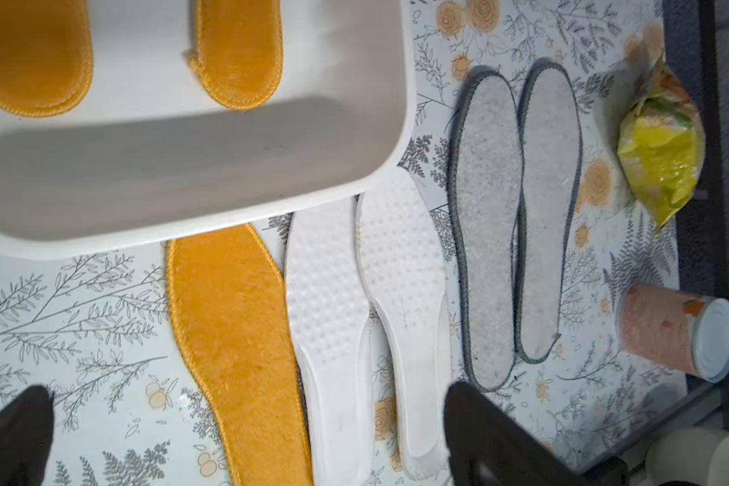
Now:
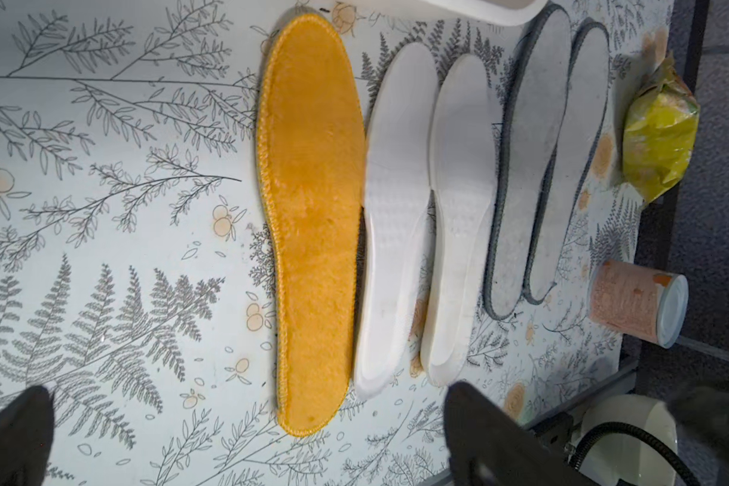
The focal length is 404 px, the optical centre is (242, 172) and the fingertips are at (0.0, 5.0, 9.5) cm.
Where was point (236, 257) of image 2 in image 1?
[177, 420]
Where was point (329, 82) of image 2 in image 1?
[230, 251]
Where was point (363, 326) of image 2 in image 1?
[319, 446]
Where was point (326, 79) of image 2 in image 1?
[226, 251]
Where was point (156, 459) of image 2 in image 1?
out of view
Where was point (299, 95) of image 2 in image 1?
[201, 274]
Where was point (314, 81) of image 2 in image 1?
[213, 257]
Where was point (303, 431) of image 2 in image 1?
out of view
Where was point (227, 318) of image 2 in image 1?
[179, 472]
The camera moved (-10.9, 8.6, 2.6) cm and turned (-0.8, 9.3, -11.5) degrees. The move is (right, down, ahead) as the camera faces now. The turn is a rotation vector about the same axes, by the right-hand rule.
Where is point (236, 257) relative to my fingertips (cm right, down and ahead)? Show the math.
In image 1: (177, 420)
Lens distortion: small
Without the rotation = (177, 420) rotated by (0.8, -9.3, 11.5) degrees = (58, 399)
Disparity in x = 58 - 236 = -178 px
Pixels from centre = 58 - 242 = -184 px
Depth = (focal length * move right - pixels from centre * move ahead) / disparity = (404 * (-10.9) - (-184) * 2.6) / (-178) = (-4403.6 - (-478.4)) / (-178) = -3925.2 / (-178) = 22.1 cm
Right of the camera ≈ -0.3 cm
Down from the camera ≈ 4.3 cm
From the fingertips = (right, down, depth) - fingertips = (-0.3, 4.3, 22.1) - (0.0, 5.0, 9.5) = (-0.3, -0.7, 12.6) cm
Is that point where the fingertips would close? no
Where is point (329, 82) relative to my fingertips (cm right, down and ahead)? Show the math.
In image 1: (230, 251)
Lens distortion: small
Without the rotation = (230, 251) rotated by (0.8, -9.3, 11.5) degrees = (149, 236)
Disparity in x = 149 - 329 = -180 px
Pixels from centre = 149 - 242 = -93 px
Depth = (focal length * move right - pixels from centre * move ahead) / disparity = (404 * (-10.9) - (-93) * 2.6) / (-180) = (-4403.6 - (-241.8)) / (-180) = -4161.8 / (-180) = 23.1 cm
Right of the camera ≈ 5.0 cm
Down from the camera ≈ -4.9 cm
From the fingertips = (right, down, depth) - fingertips = (5.0, -4.9, 23.1) - (0.0, 5.0, 9.5) = (5.0, -9.9, 13.6) cm
Is that point where the fingertips would close? no
